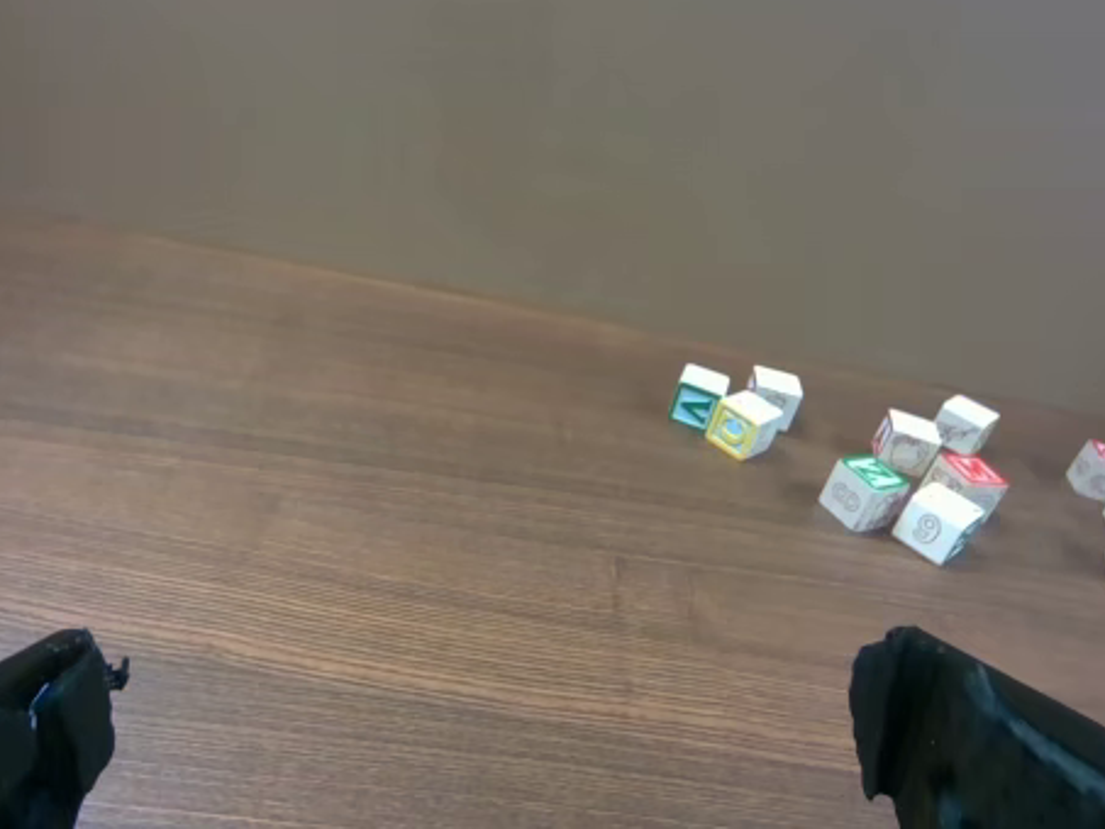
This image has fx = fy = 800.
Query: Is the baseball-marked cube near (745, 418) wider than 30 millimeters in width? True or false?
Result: True.
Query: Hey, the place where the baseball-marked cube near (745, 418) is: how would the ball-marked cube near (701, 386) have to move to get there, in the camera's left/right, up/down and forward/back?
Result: Right 22 millimeters; down 19 millimeters; back 20 millimeters.
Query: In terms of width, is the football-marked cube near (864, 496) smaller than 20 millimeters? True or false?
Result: False.
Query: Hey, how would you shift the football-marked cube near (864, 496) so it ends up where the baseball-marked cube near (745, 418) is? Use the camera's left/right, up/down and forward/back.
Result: Left 53 millimeters; up 42 millimeters; forward 44 millimeters.
